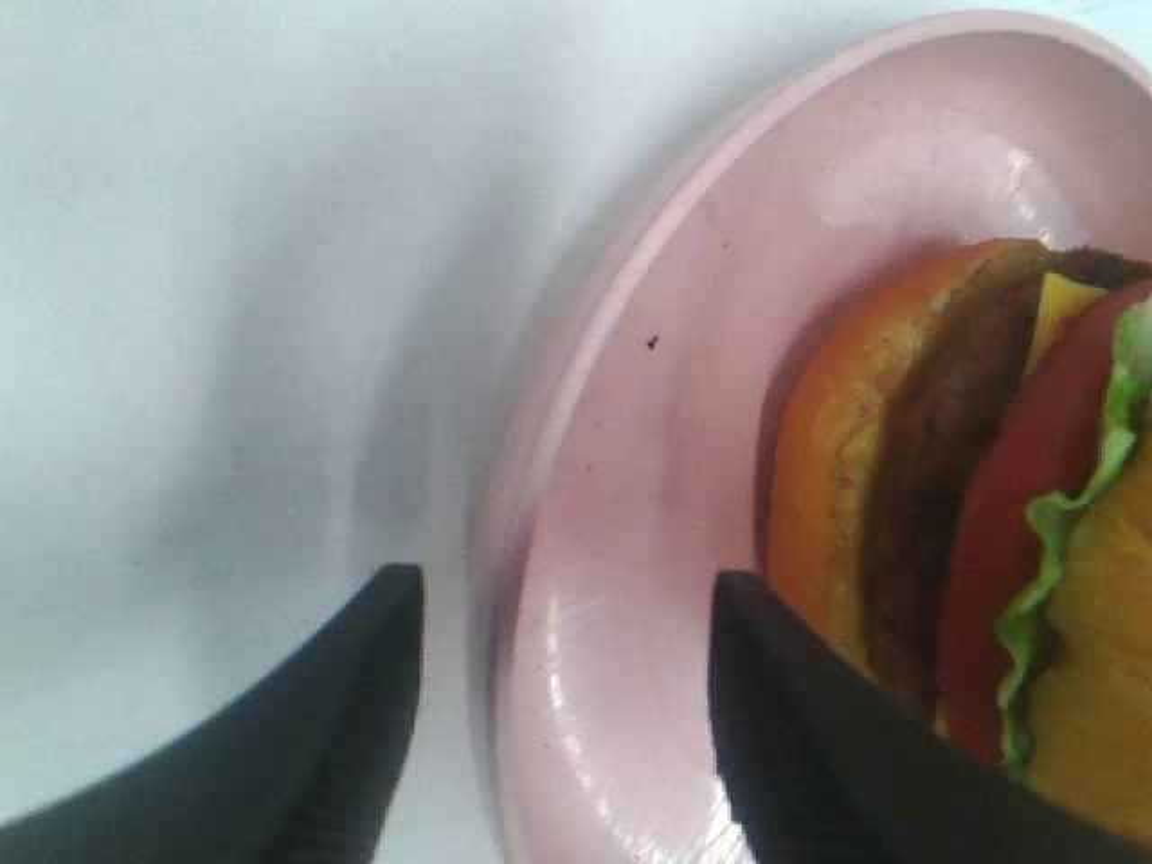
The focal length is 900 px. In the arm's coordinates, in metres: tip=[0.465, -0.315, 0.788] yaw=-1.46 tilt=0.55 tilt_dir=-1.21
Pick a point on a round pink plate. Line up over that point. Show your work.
Round pink plate: pixel (630, 542)
Going straight down, the gripper lands at: (506, 574)
Error right in the picture ~ 0.024 m
Error up in the picture ~ -0.001 m
Picture right, in the arm's axes = (cos(yaw), sin(yaw)) = (cos(-1.46), sin(-1.46)) = (0.111, -0.994)
Picture up, in the arm's axes = (-sin(yaw), cos(yaw)) = (0.994, 0.111)
Move = error right * picture right + error up * picture up = 0.024 * (0.111, -0.994) + (-0.001) * (0.994, 0.111) = (0.002, -0.024) m
Goal = tip + move = (0.465, -0.315) + (0.002, -0.024) = (0.467, -0.339) m
Length of the move = sqrt(0.002**2 + (-0.024)**2) = 0.024 m
Lined up already (within 0.02 m)? 0.024 >= 0.02, so no
